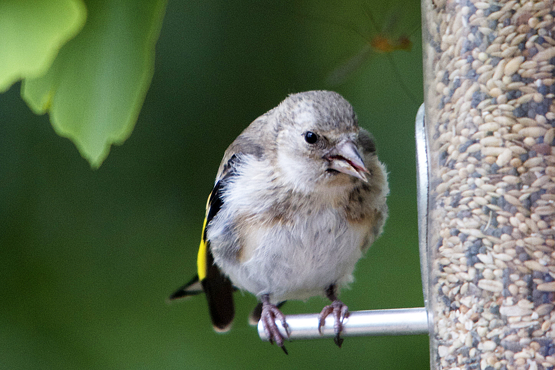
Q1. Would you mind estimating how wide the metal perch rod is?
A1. 0.3 inches

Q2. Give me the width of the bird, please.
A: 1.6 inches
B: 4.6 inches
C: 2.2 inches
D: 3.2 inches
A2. C

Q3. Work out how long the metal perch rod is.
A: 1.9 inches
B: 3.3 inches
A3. A

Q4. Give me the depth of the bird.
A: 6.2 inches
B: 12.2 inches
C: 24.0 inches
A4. B

